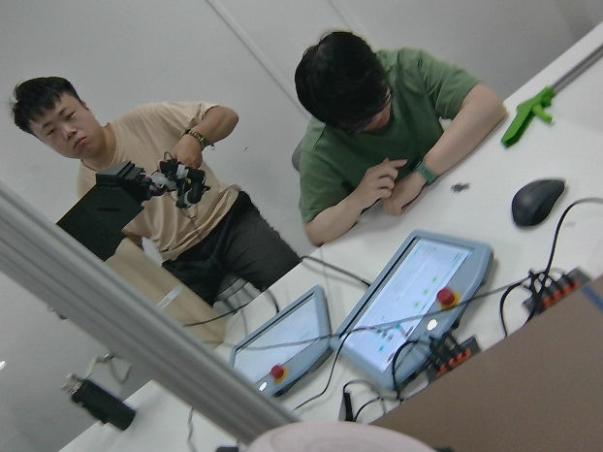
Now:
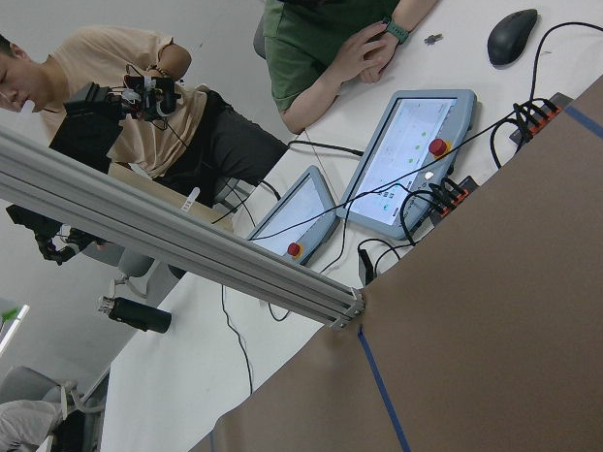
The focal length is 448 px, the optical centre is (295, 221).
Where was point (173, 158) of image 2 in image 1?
[187, 245]
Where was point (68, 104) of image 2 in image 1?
[100, 175]
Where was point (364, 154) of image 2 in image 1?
[371, 286]
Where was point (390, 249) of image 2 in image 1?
[376, 399]
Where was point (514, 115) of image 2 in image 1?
[528, 282]
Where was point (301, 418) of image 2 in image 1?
out of view
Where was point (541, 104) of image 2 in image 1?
[558, 276]
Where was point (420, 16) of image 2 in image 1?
[449, 164]
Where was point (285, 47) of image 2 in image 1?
[319, 163]
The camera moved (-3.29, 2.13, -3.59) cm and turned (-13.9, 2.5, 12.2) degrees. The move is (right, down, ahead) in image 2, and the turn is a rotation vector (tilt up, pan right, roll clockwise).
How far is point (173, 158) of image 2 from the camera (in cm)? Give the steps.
In image 1: (187, 245)
Lens distortion: small
Without the rotation = (187, 245) rotated by (13.9, -2.5, -12.2) degrees = (161, 161)
Parallax in x = 161 - 173 = -12 px
Pixels from centre = 161 - 295 = -134 px
Depth = (focal length * move right - pixels from centre * move ahead) / parallax = (448 * (-3.29) - (-134) * (-3.59)) / (-12) = (-1473.92 - 481.06) / (-12) = -1954.98 / (-12) = 162.9 cm
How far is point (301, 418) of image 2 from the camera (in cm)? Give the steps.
In image 1: out of view, so can't triangulate
Estimated depth ~ 68.9 cm
